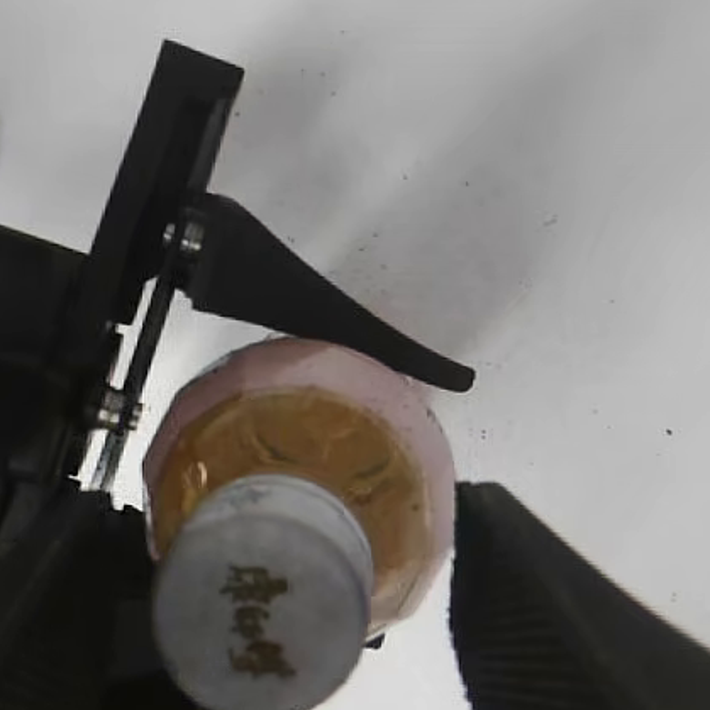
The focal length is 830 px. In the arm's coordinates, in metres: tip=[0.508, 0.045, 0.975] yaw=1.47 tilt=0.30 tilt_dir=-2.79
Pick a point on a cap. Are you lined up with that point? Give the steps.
Cap: at (260, 619)
Where the gripper would land: (285, 549)
Error right in the image ≈ -0.001 m
Error up in the image ≈ -0.005 m
Image right, in the arm's axes = (cos(yaw), sin(yaw)) = (cos(1.47), sin(1.47)) = (0.101, 0.995)
Image up, in the arm's axes = (-sin(yaw), cos(yaw)) = (-0.995, 0.101)
Move = error right · image right + error up · image up = -0.001 · (0.101, 0.995) + (-0.005) · (-0.995, 0.101) = (0.005, -0.002) m
New position = tip + move = (0.508, 0.045) + (0.005, -0.002) = (0.513, 0.043) m
Length of the move = √(0.005² + (-0.002)²) = 0.005 m
Lined up (within 0.02 m)? 0.005 < 0.02, so yes
